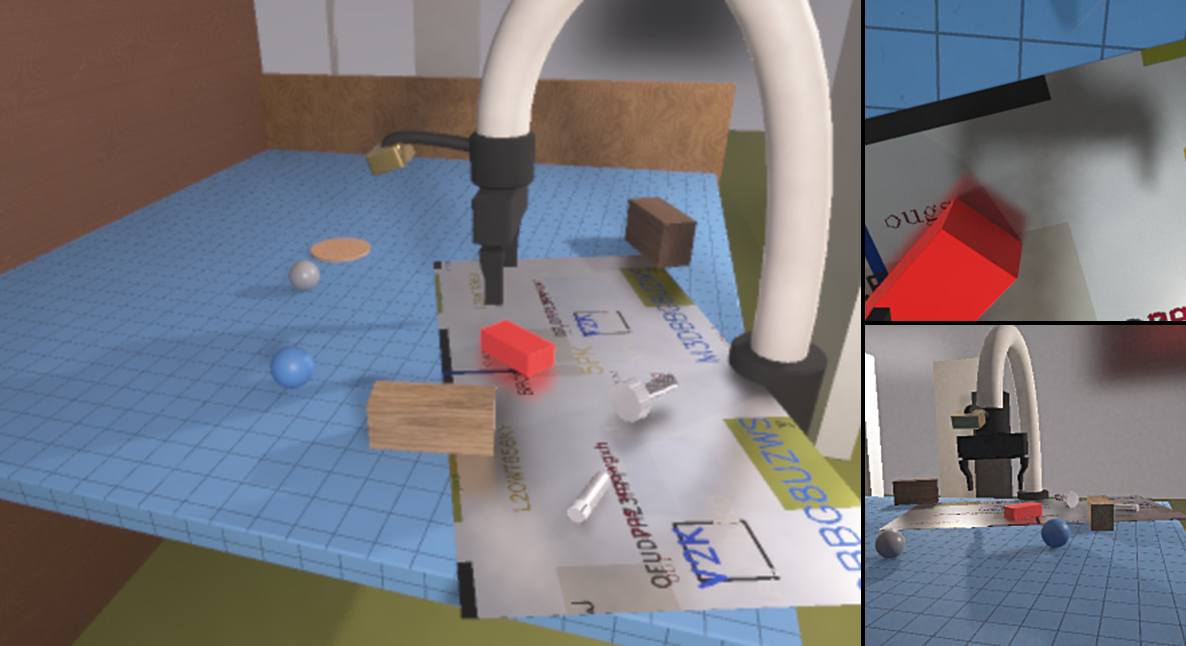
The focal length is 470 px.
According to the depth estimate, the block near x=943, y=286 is 201 mm from the camera.
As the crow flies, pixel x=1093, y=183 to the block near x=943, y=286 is 76 mm.
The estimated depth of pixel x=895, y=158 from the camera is 207 mm.
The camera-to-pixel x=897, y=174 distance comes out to 210 mm.
